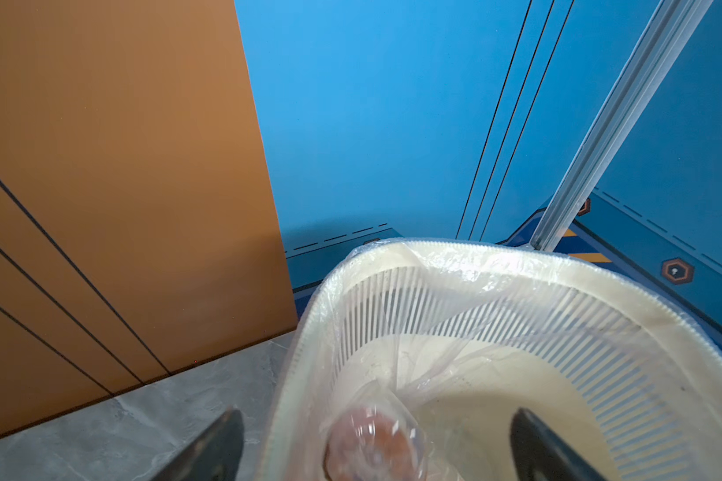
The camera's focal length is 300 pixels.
**Question:** What's the sideways correction so the jaws line up with the cream slotted bin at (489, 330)? Round it. Say it as you would aloud.
**Answer:** right by eleven centimetres

**Question:** How far to go forward till I'm level with the cream slotted bin? Round it. Say it as you would aloud.
**Answer:** fifteen centimetres

